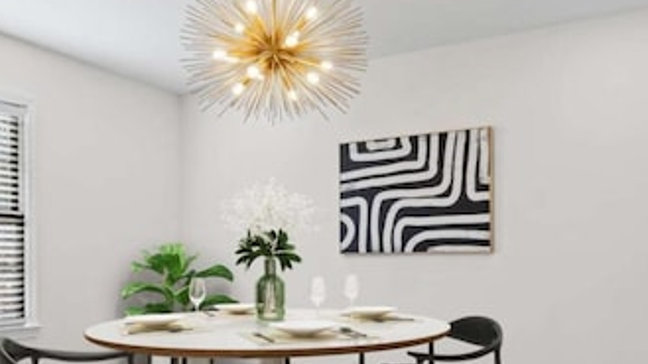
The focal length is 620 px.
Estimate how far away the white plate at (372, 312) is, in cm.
267.6
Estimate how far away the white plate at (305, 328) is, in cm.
215.4
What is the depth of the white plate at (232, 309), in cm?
303.5
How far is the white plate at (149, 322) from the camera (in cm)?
248.3
